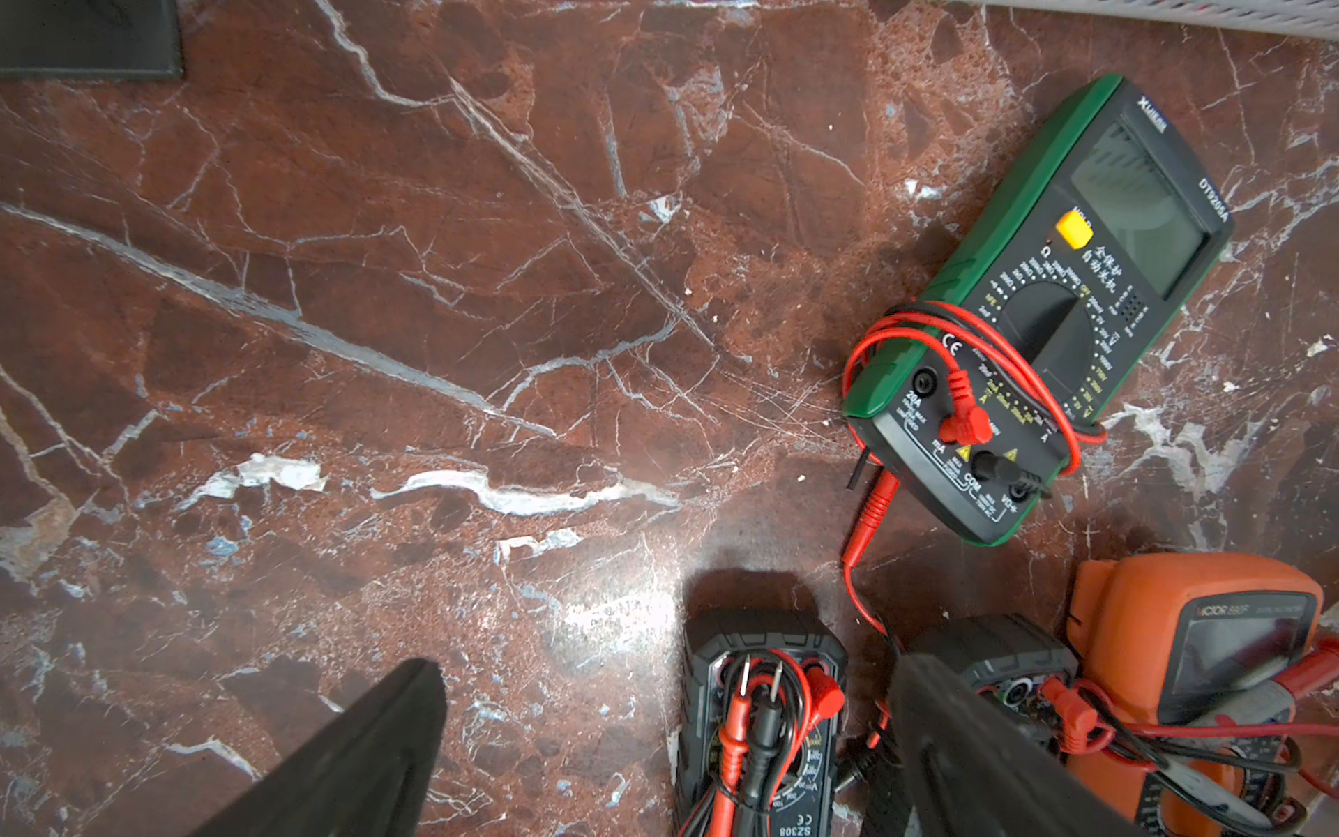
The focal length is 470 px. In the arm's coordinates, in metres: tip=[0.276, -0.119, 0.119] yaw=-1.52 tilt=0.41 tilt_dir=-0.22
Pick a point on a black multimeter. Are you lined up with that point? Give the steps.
Black multimeter: at (761, 718)
Where the gripper would land: (636, 519)
Offset right in the image: about 0.040 m
Offset up in the image: about -0.053 m
Image right, in the arm's axes = (cos(yaw), sin(yaw)) = (cos(-1.52), sin(-1.52)) = (0.051, -0.999)
Image up, in the arm's axes = (-sin(yaw), cos(yaw)) = (0.999, 0.051)
Move = offset right * image right + offset up * image up = 0.040 * (0.051, -0.999) + (-0.053) * (0.999, 0.051) = (-0.051, -0.043) m
New position = tip + move = (0.276, -0.119) + (-0.051, -0.043) = (0.225, -0.162) m
Length of the move = sqrt((-0.051)^2 + (-0.043)^2) = 0.067 m
Lined up (within 0.02 m)? 0.067 >= 0.02, so no
